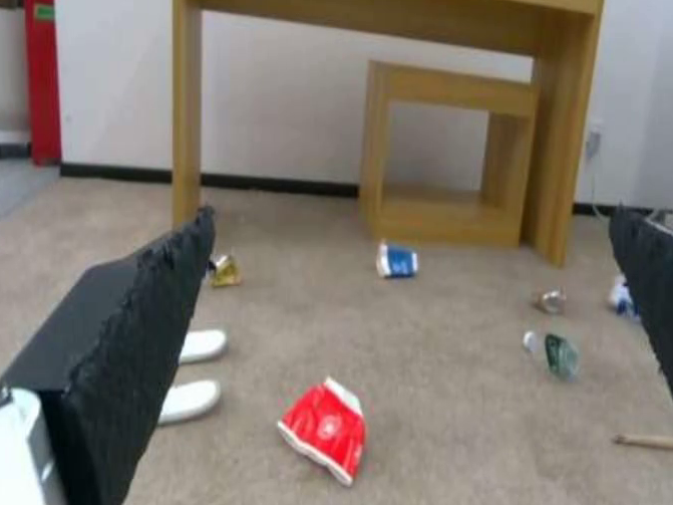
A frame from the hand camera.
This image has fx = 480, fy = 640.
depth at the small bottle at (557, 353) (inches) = 42.9
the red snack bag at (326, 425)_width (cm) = 13.9
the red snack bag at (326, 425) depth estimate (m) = 0.818
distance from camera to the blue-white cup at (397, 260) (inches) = 58.2
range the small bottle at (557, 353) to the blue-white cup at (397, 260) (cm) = 53.9
